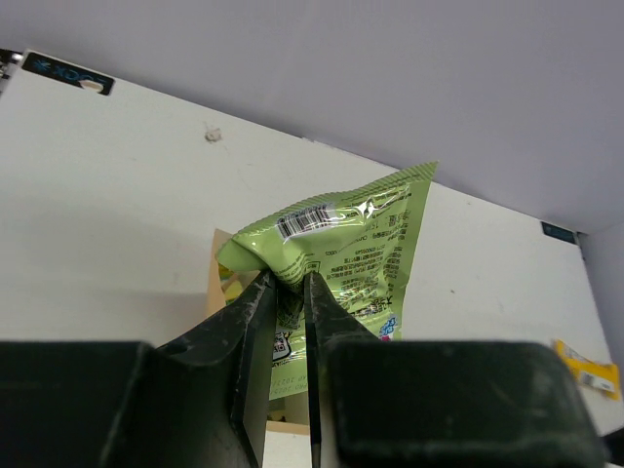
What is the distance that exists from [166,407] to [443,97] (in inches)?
24.04

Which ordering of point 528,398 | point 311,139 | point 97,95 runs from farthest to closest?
point 311,139 > point 97,95 > point 528,398

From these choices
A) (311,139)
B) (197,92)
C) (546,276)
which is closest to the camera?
(197,92)

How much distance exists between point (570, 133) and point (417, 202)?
61.3 cm

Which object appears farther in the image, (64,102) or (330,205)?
(64,102)

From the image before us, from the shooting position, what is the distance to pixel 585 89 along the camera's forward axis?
0.53 metres

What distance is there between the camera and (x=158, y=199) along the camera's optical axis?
513 millimetres

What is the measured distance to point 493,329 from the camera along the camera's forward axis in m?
0.66

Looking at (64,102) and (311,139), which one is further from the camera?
(311,139)

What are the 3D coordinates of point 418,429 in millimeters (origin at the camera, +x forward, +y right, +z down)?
(30, 9, 15)

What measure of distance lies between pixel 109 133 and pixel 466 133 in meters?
0.55

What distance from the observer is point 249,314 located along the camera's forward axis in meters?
0.10

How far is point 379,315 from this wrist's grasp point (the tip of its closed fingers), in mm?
50

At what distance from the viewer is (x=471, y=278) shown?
0.68m

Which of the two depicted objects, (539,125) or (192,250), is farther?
(539,125)

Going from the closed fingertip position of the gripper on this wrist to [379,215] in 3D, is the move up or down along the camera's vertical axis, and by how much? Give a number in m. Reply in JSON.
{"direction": "up", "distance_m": 0.025}

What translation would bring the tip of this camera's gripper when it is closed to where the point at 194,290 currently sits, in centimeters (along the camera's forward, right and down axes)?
(33.6, -13.4, 4.9)

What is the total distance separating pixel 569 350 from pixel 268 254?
78.2cm

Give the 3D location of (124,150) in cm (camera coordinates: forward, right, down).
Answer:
(52.1, -24.7, -12.0)

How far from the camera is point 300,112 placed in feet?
2.03

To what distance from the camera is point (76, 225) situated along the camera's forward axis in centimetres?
46.0

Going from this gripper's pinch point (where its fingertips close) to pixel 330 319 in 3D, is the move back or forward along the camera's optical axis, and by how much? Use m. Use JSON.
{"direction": "back", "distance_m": 0.055}

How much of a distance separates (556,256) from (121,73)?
889 millimetres

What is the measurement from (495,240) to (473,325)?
20.0 centimetres

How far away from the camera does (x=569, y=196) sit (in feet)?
2.50

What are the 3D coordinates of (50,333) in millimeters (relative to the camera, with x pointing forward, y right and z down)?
(407, -274, 103)

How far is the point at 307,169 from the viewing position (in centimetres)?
63.4
